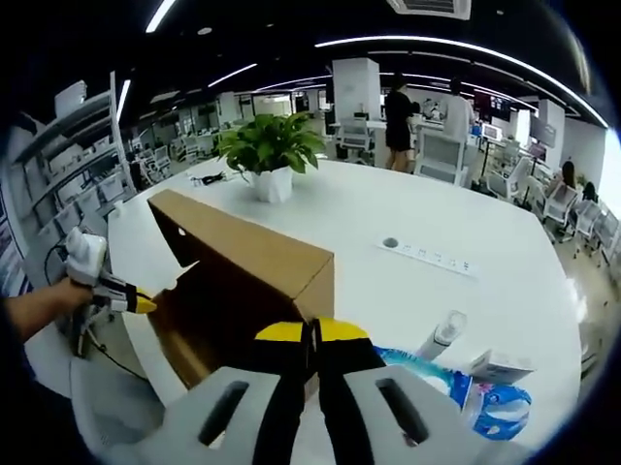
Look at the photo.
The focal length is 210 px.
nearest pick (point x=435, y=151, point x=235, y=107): Point x=435, y=151
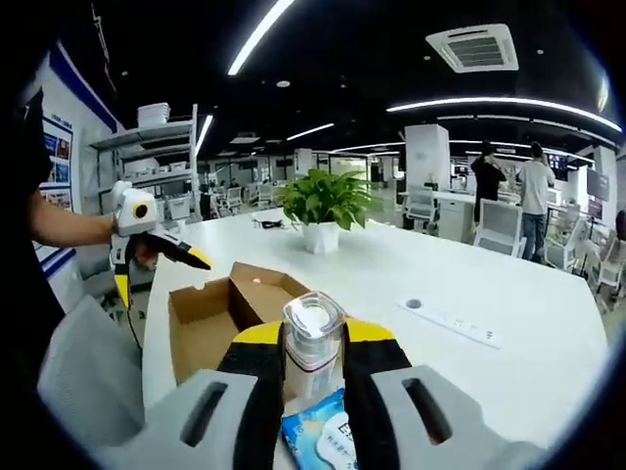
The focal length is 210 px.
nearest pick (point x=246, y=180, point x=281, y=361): Point x=281, y=361
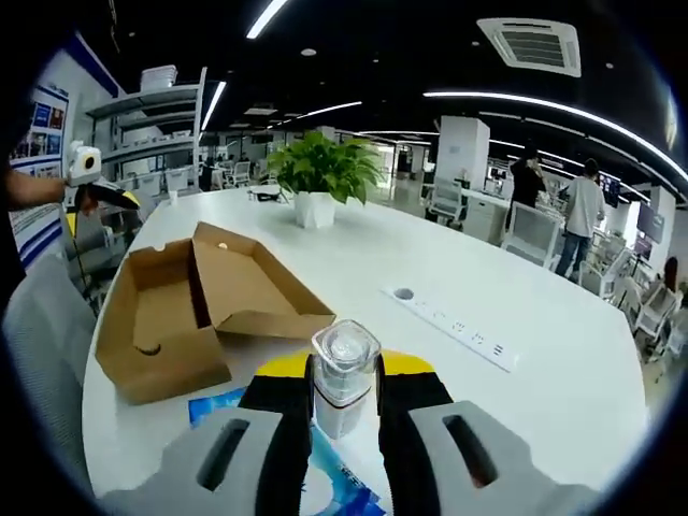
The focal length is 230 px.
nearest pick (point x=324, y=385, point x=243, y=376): Point x=324, y=385
